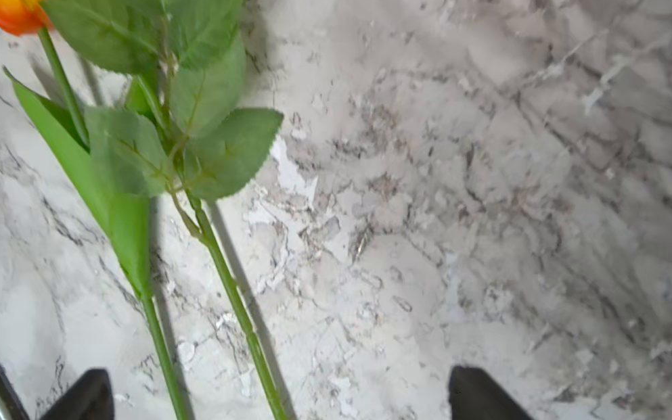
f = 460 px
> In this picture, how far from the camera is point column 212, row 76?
Approx. 0.188 m
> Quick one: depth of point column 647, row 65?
Approx. 0.199 m
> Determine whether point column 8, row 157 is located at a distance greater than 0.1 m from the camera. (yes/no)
Yes
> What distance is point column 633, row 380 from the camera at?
Approx. 0.213 m
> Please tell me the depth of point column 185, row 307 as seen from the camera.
Approx. 0.216 m
